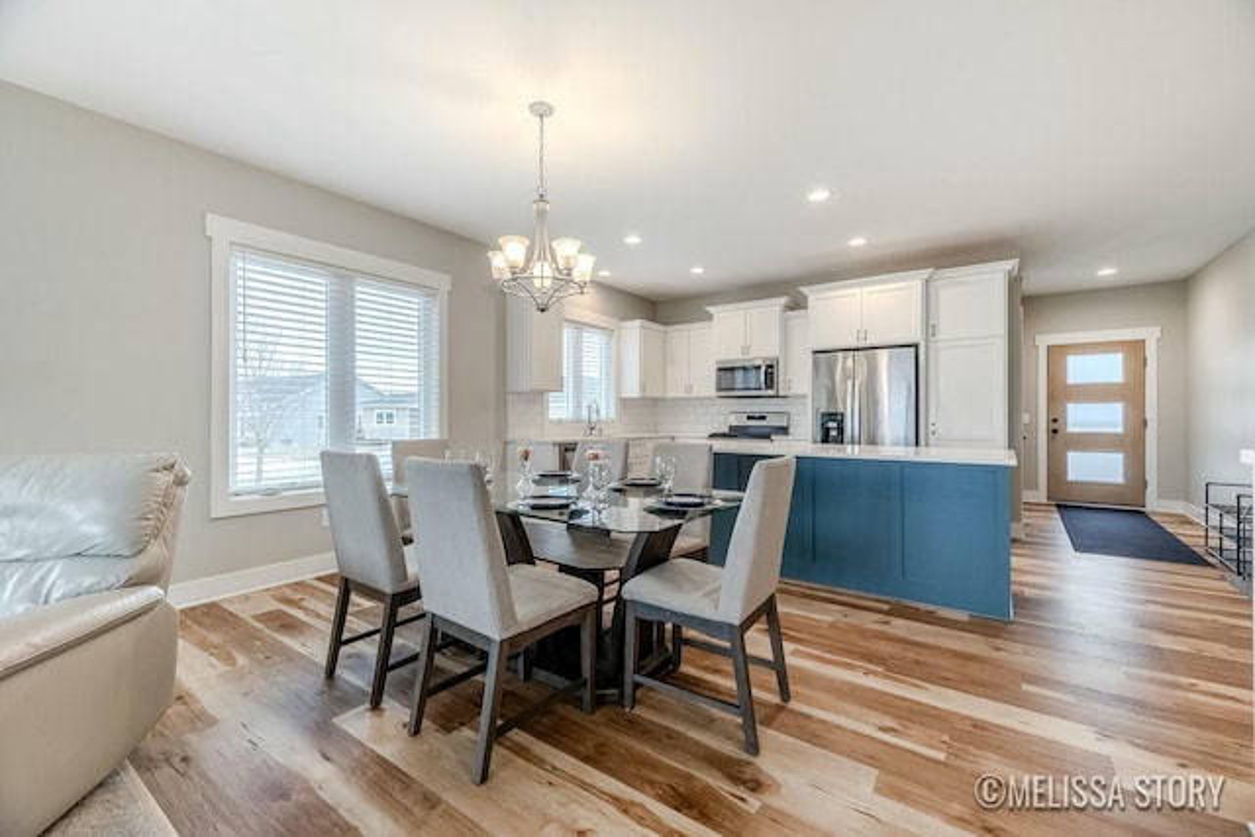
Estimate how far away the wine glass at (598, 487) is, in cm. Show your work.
Edge pixels: (599, 457), (596, 511)
Physical size ≈ 25.1 cm
Apparent size = sqrt((599 - 596)^2 + (511 - 457)^2) = 54 px
Focal length ≈ 540 px
Distance = focal length * physical size / apparent size = 540 * 25.1 / 54 = 251.0 cm
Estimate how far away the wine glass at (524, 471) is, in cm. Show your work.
Edge pixels: (523, 444), (523, 498)
Physical size ≈ 26.6 cm
Apparent size = 498 - 444 = 54 px
Distance = focal length * physical size / apparent size = 540 * 26.6 / 54 = 266.0 cm
